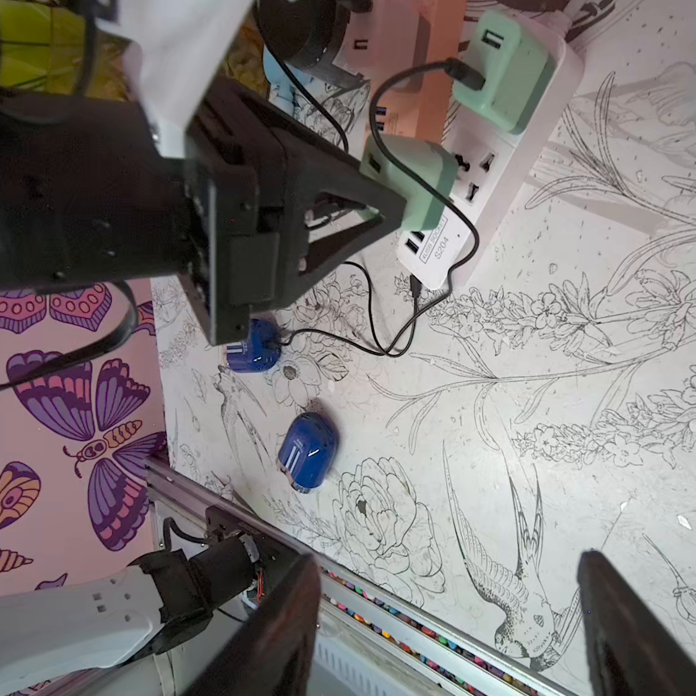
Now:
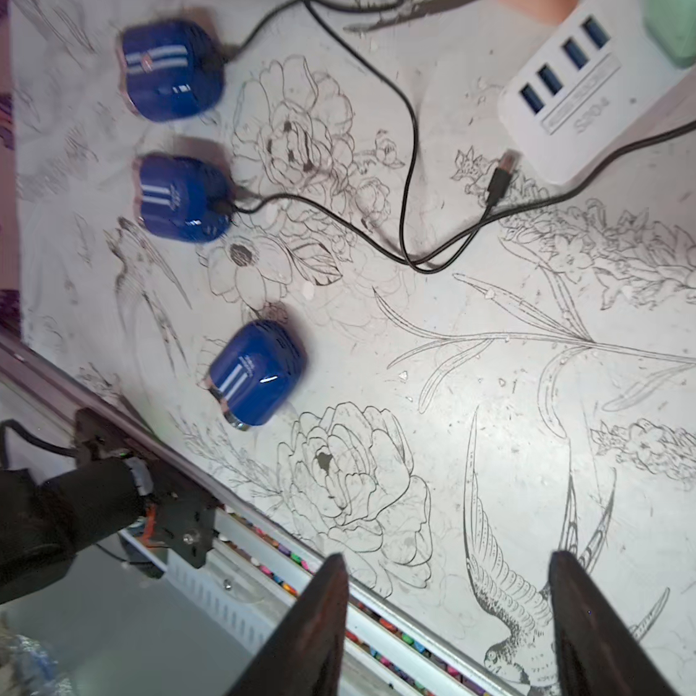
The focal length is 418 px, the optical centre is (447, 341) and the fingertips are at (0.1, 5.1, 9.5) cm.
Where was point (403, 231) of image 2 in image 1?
[375, 333]
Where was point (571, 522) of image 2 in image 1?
[519, 512]
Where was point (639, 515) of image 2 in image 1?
[557, 495]
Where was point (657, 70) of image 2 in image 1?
[465, 217]
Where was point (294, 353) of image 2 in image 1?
[328, 431]
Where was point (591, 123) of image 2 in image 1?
[442, 252]
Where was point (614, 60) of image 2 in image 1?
[444, 217]
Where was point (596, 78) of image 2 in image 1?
[439, 228]
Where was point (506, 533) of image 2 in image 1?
[483, 532]
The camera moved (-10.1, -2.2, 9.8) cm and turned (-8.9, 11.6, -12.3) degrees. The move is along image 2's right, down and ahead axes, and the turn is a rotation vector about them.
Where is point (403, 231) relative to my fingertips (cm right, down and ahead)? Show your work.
Same point in image 1: (375, 333)
Lens distortion: small
With the camera's turn undone = (375, 333) rotated by (8.9, -11.6, 12.3) degrees = (293, 239)
Disparity in x = 293 - 403 = -110 px
Pixels from centre = 293 - 447 = -154 px
Depth = (focal length * move right - pixels from centre * move ahead) / disparity = (418 * (-10.1) - (-154) * 9.8) / (-110) = (-4221.8 - (-1509.2)) / (-110) = -2712.6 / (-110) = 24.7 cm
Right of the camera ~ -2.6 cm
Down from the camera ~ -6.0 cm
Offset = (right, down, depth) - fingertips = (-2.6, -6.0, 24.7) - (0.1, 5.1, 9.5) = (-2.7, -11.1, 15.2) cm
Between the fingers? no
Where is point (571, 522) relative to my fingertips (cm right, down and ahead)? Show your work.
Same point in image 1: (519, 512)
Lens distortion: small
With the camera's turn undone = (519, 512) rotated by (8.9, -11.6, 12.3) degrees = (404, 442)
Disparity in x = 404 - 571 = -167 px
Pixels from centre = 404 - 447 = -43 px
Depth = (focal length * move right - pixels from centre * move ahead) / disparity = (418 * (-10.1) - (-43) * 9.8) / (-167) = (-4221.8 - (-421.4)) / (-167) = -3800.4 / (-167) = 22.8 cm
Right of the camera ~ 6.8 cm
Down from the camera ~ 9.2 cm
Offset = (right, down, depth) - fingertips = (6.8, 9.2, 22.8) - (0.1, 5.1, 9.5) = (6.7, 4.1, 13.3) cm
Between the fingers? no
